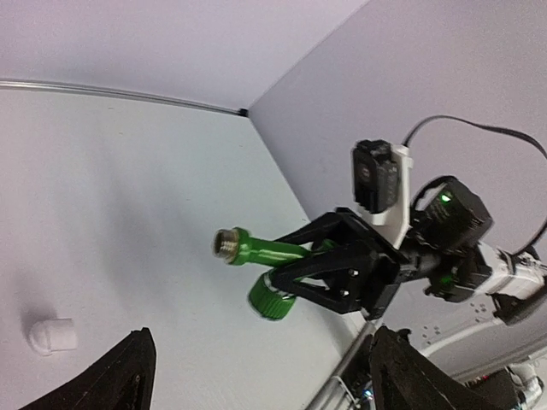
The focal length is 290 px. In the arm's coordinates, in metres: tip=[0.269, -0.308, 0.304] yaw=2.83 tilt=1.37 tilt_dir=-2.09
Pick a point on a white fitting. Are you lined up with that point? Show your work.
White fitting: at (54, 335)
Going straight down, the gripper lands at: (82, 386)
Error right in the picture ≈ -0.052 m
Error up in the picture ≈ 0.034 m
Picture right, in the arm's axes = (cos(yaw), sin(yaw)) = (cos(2.83), sin(2.83)) = (-0.952, 0.307)
Picture up, in the arm's axes = (-sin(yaw), cos(yaw)) = (-0.307, -0.952)
Move = error right * picture right + error up * picture up = -0.052 * (-0.952, 0.307) + 0.034 * (-0.307, -0.952) = (0.039, -0.048) m
Goal = tip + move = (0.269, -0.308) + (0.039, -0.048) = (0.308, -0.356) m
Distance to move = sqrt(0.039^2 + (-0.048)^2) = 0.062 m
Lined up (within 0.02 m)? 0.062 >= 0.02, so no
